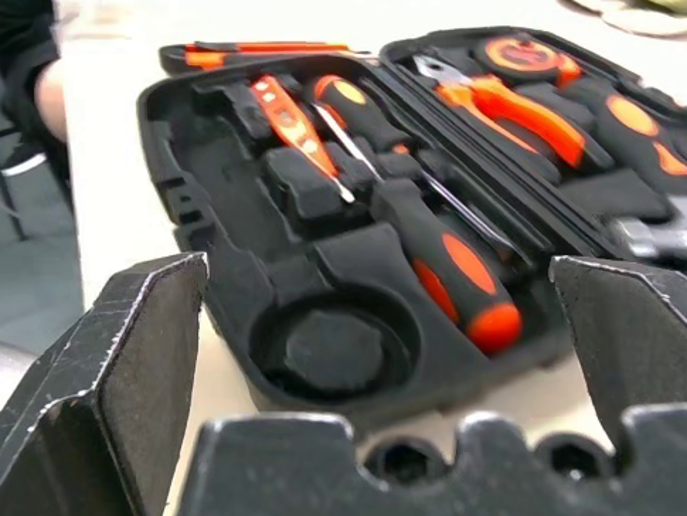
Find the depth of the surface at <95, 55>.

41.7 cm

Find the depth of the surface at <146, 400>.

6.8 cm

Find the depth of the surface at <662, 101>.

31.5 cm

